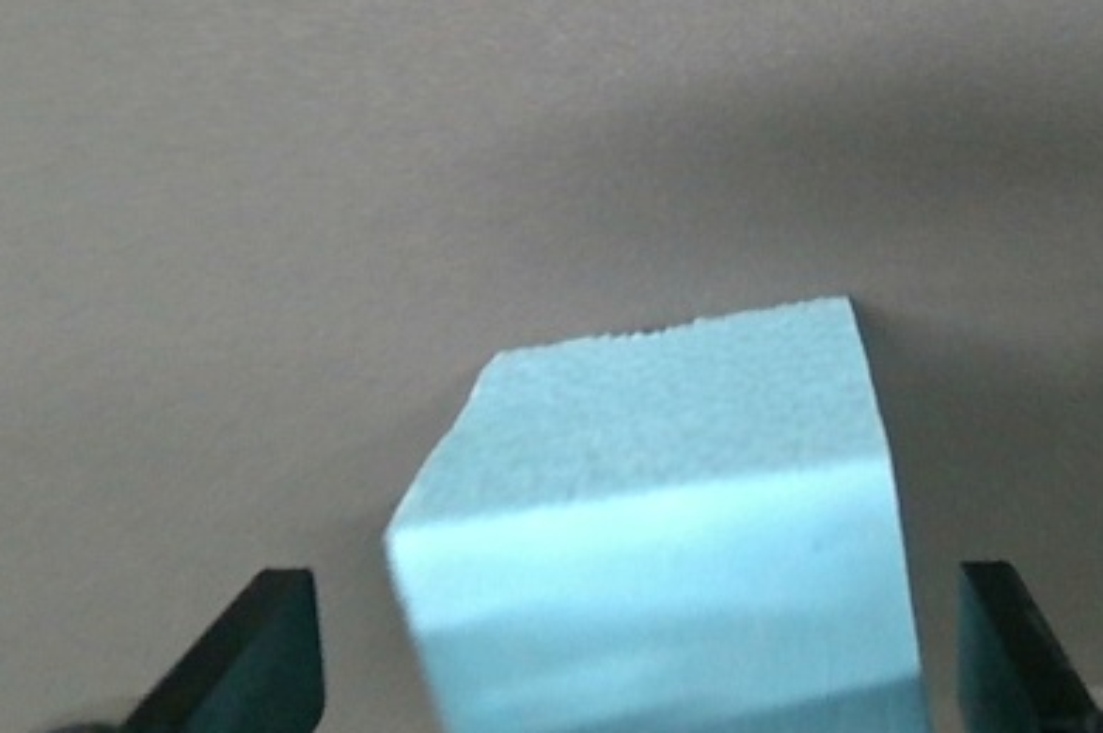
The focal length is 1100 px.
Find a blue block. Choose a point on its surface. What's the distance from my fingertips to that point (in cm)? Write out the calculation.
Where the fingertips would meet: pixel (642, 636), depth ~ 16.4 cm
Blue block: pixel (650, 537), depth ~ 11.6 cm
Forward = object depth - fingertip depth = 11.6 - 16.4 = -4.8 cm
Right of the fingertips ~ 0.4 cm
Down from the fingertips ~ -2.9 cm
Distance = sqrt(forward**2 + right**2 + down**2) = sqrt((-4.8)**2 + 0.4**2 + (-2.9)**2) = 5.6 cm
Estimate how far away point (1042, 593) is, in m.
0.182
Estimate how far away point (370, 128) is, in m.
0.169
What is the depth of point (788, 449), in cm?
12.0
